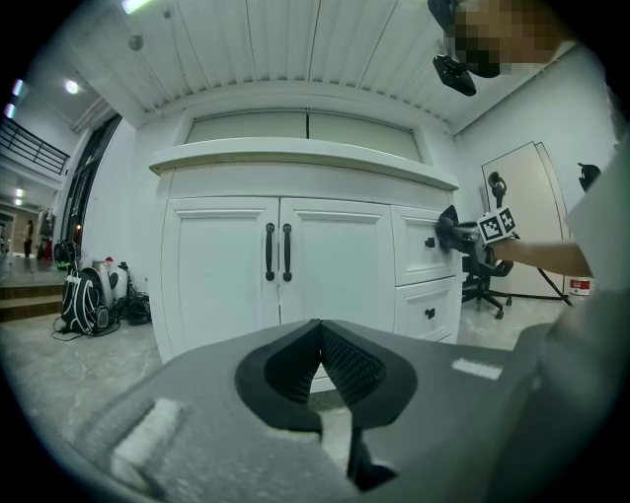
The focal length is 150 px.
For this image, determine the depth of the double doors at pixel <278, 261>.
30.4 cm
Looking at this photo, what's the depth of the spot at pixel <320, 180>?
33.4 cm
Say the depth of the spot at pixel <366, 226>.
35.3 cm
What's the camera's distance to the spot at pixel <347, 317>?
32.5 cm
